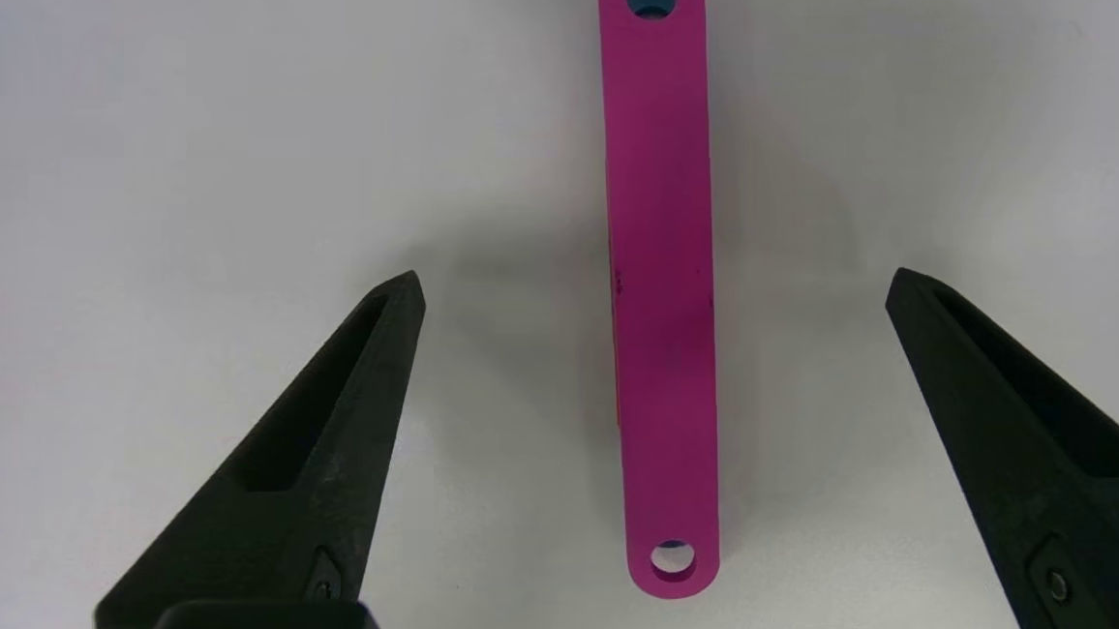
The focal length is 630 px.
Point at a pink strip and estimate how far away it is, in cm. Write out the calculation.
Pixel: (663, 291)
Edges: (612, 286), (712, 283)
Apparent span = sqrt((712 - 612)^2 + (286 - 283)^2) = 100 px
Real span ≈ 1.8 cm
Depth = focal length * real span / apparent span = 630 * 1.8 / 100 = 11.3 cm
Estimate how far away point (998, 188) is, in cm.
13.4
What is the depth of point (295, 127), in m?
0.133
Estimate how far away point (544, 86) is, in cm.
13.2
